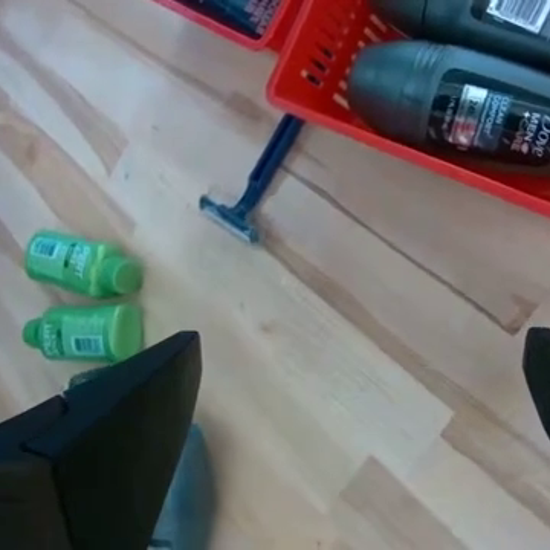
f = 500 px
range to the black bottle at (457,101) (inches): 7.8
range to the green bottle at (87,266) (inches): 12.5
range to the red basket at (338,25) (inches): 9.1
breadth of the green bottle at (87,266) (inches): 1.4
